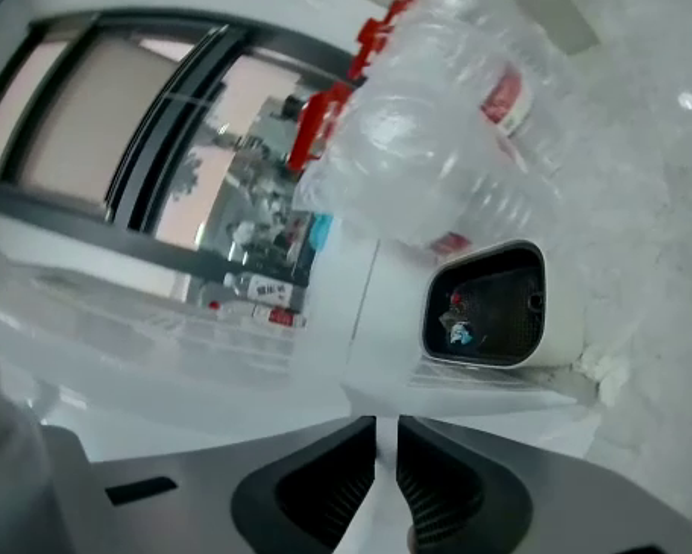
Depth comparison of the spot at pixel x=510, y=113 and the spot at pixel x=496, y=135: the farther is the spot at pixel x=510, y=113.
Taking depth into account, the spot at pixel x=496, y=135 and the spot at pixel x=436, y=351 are 15.1 inches apart.
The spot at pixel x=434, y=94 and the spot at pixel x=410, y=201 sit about 6.6 inches from each other.
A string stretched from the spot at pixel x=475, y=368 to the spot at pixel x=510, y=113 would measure 19.3 inches.
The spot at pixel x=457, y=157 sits 10.8 inches from the camera.
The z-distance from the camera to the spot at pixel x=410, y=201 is 12.4 inches.
